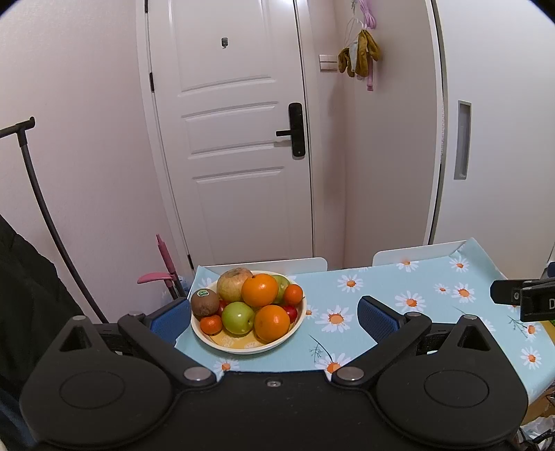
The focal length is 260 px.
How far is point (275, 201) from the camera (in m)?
1.393
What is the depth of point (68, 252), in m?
0.610
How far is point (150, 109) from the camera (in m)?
1.114
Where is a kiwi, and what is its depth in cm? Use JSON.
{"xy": [205, 301], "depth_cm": 40.8}
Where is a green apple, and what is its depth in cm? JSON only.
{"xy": [238, 317], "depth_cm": 39.2}
